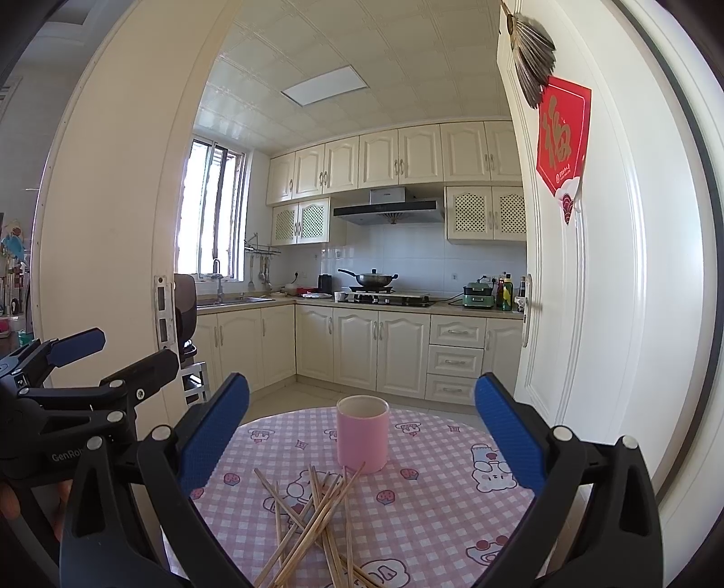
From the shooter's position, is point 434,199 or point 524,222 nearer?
point 524,222

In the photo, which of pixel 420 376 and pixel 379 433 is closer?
pixel 379 433

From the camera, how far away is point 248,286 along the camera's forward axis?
2.64m

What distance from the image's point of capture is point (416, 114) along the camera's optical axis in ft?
6.22

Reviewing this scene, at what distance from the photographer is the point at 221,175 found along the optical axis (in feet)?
7.53

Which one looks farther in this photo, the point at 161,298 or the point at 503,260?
the point at 503,260

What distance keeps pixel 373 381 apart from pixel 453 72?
2.35 metres

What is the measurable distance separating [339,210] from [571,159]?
203.6 centimetres

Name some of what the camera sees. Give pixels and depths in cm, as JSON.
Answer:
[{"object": "open white door", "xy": [602, 280], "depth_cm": 37.1}, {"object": "wok", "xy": [369, 280], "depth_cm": 237.0}, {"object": "red paper hanging", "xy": [561, 145], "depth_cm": 45.8}, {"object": "round tabletop", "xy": [434, 511], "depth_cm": 27.8}, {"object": "pink cup", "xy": [362, 433], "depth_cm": 36.5}]

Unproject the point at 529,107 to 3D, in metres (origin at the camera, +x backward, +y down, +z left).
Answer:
(-0.633, -0.606, -0.542)

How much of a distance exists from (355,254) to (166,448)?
2.75 m

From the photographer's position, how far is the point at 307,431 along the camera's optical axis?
495mm

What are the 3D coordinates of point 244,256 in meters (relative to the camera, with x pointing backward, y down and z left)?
(-2.573, -0.373, 1.162)

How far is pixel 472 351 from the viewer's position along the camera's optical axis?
71.59 inches

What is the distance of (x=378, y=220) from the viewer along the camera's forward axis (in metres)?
2.47

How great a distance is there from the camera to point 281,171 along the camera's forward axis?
8.798ft

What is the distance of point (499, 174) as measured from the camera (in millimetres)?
1787

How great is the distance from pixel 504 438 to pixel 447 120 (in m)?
2.44
